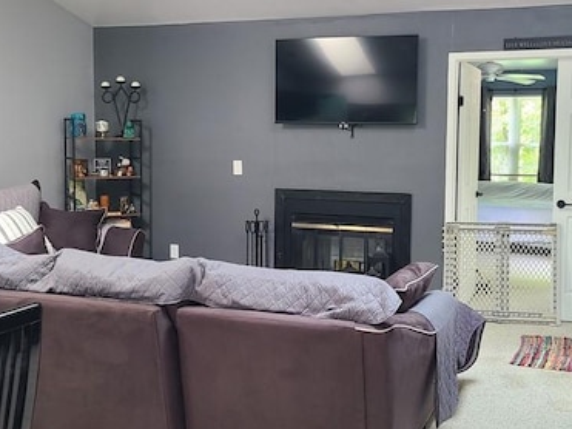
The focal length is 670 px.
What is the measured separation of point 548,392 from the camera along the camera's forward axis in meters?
3.50

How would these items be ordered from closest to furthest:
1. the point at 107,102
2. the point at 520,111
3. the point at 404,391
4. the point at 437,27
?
the point at 404,391
the point at 437,27
the point at 107,102
the point at 520,111

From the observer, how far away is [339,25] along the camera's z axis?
18.4 ft

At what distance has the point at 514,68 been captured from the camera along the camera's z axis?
7828mm

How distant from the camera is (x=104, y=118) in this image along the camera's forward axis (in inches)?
261

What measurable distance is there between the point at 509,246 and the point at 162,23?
369cm

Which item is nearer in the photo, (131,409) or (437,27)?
(131,409)

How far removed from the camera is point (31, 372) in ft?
5.14

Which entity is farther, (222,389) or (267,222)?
(267,222)

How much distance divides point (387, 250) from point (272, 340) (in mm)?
3334

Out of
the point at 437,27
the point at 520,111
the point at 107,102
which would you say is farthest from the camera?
the point at 520,111

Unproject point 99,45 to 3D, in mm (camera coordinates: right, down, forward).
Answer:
(-1792, -1633, 6554)

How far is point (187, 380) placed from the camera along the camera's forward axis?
2.53 meters

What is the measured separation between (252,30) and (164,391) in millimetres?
4087

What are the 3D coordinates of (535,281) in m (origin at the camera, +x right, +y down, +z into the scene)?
(1.99, 0.54, 5.18)

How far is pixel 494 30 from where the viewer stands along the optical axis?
506cm

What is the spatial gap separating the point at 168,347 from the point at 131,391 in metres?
0.24

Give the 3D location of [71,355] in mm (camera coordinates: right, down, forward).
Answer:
(-809, 535, 2619)

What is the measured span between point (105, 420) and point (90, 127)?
4.46m

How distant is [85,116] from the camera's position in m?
6.43

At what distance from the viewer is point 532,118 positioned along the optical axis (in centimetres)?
919

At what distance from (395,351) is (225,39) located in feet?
14.3
